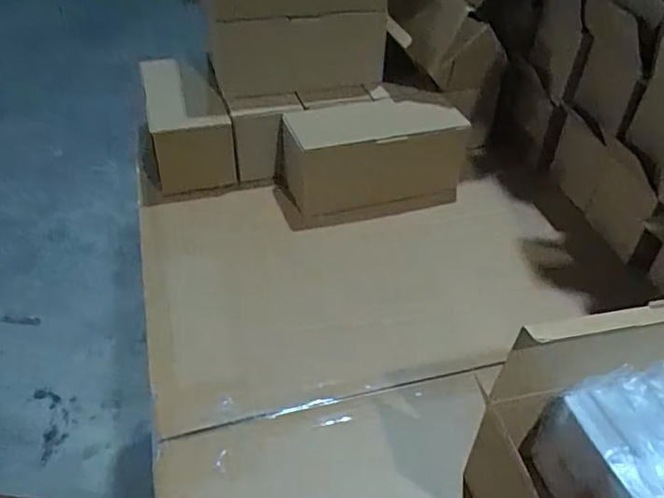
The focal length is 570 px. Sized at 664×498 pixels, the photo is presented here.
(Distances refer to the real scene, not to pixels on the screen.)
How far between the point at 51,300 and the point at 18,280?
0.130 m

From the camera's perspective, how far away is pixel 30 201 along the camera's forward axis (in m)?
1.758

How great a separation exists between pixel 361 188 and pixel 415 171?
68mm

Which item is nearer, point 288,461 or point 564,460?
point 564,460

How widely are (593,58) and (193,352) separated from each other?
0.567 meters

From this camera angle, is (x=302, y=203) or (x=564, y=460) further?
(x=302, y=203)

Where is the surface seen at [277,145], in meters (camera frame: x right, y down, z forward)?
(-0.067, -0.127, 0.704)

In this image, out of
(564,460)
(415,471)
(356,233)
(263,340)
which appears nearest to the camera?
(564,460)

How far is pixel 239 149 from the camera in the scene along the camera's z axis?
71.9 centimetres

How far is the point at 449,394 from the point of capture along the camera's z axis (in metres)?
0.516

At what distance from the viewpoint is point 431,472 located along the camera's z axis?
18.09 inches

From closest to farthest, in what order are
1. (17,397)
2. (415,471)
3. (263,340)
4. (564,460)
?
(564,460)
(415,471)
(263,340)
(17,397)

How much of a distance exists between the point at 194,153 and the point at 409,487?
1.487ft

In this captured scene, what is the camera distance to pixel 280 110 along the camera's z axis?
27.42 inches

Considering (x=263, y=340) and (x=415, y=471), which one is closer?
(x=415, y=471)

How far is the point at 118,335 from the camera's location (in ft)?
4.756

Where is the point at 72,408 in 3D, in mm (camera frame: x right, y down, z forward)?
(-591, 363, 1307)

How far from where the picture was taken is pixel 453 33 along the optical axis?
27.29 inches

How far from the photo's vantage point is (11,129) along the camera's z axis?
183.9cm

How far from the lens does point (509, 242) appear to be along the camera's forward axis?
0.668 m

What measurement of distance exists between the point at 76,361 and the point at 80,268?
12.40 inches

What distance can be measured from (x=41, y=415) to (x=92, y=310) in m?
0.297

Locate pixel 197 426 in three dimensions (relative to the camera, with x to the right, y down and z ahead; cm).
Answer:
(-11.3, 14.9, 48.3)
